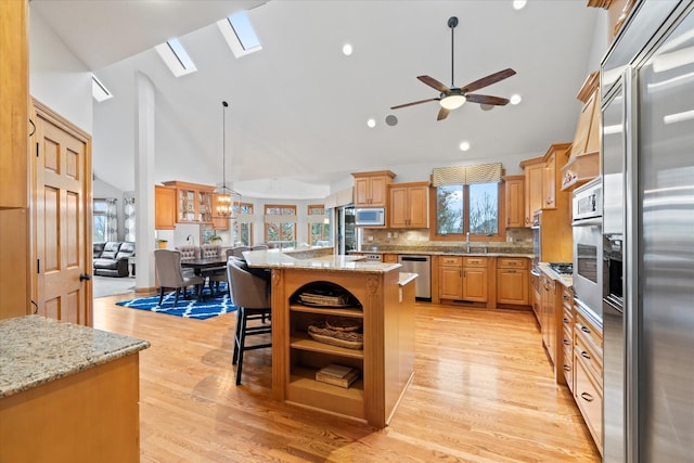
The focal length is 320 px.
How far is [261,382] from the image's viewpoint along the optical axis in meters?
2.74

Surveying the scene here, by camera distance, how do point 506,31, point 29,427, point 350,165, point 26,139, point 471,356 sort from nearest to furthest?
point 29,427 → point 26,139 → point 471,356 → point 506,31 → point 350,165

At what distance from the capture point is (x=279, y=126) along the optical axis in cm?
666

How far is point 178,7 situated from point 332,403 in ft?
9.88

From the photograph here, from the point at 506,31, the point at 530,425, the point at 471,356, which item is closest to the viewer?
the point at 530,425

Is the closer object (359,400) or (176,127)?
(359,400)

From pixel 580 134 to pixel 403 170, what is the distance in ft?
12.3

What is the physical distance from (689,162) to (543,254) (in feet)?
11.8

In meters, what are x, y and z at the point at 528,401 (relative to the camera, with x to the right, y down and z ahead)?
(1.39, 1.30, 2.43)

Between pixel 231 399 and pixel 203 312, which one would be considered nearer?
pixel 231 399

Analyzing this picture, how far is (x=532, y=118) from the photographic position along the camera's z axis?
517 cm

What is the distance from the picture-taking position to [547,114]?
5.06m

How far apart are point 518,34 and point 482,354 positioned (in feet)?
13.5

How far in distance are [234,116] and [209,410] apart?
19.3 feet

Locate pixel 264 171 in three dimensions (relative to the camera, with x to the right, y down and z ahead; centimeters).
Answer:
(-213, -153, 815)

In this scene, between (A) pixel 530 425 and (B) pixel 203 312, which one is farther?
(B) pixel 203 312

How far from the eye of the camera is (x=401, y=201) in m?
6.36

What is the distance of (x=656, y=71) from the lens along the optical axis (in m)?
1.01

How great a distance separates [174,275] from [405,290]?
439cm

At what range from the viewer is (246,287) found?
2.79 metres

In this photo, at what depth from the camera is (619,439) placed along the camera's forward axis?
1.25 m

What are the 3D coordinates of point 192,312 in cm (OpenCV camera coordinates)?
(-240, 126, 493)

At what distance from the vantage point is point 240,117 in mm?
6672
